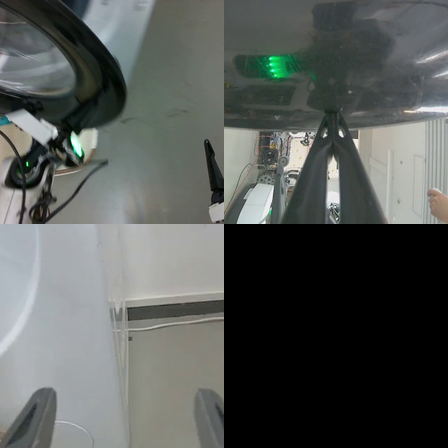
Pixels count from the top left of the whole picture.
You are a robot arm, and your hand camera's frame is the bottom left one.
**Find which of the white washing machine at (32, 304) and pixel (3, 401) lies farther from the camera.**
pixel (3, 401)

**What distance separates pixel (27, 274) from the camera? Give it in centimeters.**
44.0 cm

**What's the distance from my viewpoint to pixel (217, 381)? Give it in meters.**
0.802 m

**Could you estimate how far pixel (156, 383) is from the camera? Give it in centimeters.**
82.6 cm

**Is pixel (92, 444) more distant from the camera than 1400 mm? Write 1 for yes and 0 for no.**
0

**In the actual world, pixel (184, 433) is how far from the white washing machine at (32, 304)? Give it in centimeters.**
41.9 cm

